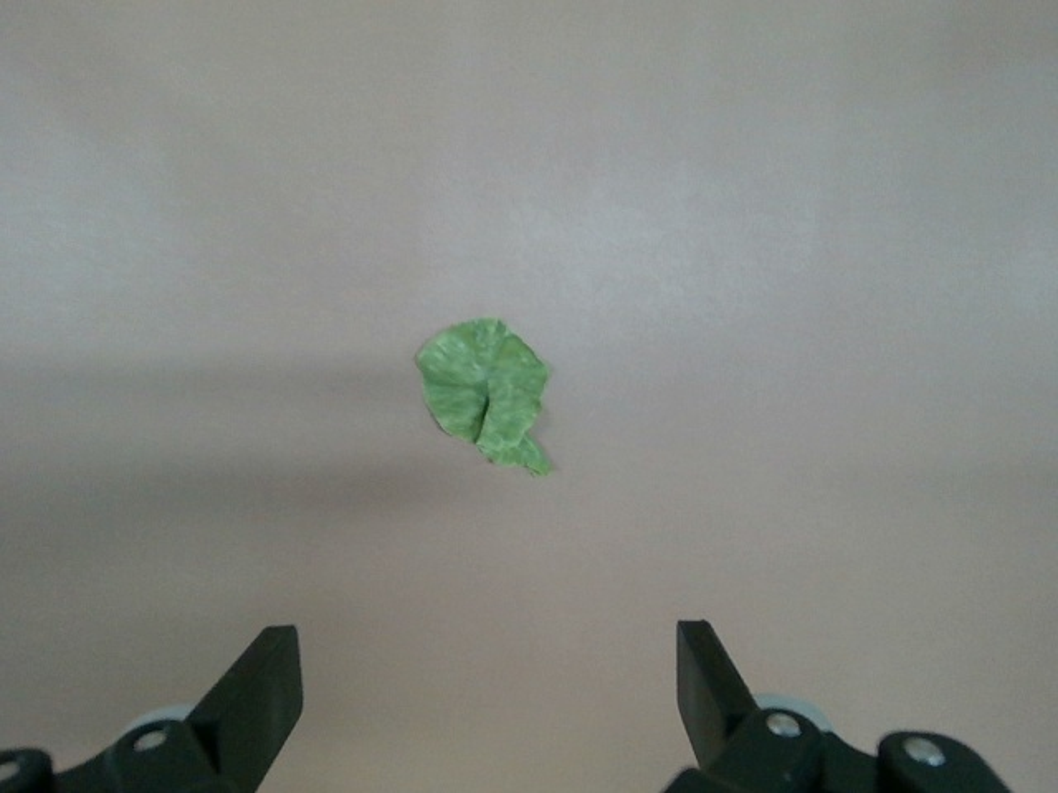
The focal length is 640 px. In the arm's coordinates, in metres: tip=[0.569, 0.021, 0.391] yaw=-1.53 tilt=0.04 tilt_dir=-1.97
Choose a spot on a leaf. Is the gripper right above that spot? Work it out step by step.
Leaf: pixel (483, 375)
Where the gripper would land: (499, 411)
Offset right in the image ≈ -0.014 m
Offset up in the image ≈ 0.030 m
Image right, in the arm's axes = (cos(yaw), sin(yaw)) = (cos(-1.53), sin(-1.53)) = (0.041, -0.999)
Image up, in the arm's axes = (-sin(yaw), cos(yaw)) = (0.999, 0.041)
Move = offset right · image right + offset up · image up = -0.014 · (0.041, -0.999) + 0.030 · (0.999, 0.041) = (0.029, 0.015) m
Goal = tip + move = (0.569, 0.021) + (0.029, 0.015) = (0.598, 0.036) m
Distance to move = √(0.029² + 0.015²) = 0.033 m
Lined up (within 0.02 m)? 0.033 ≥ 0.02, so no
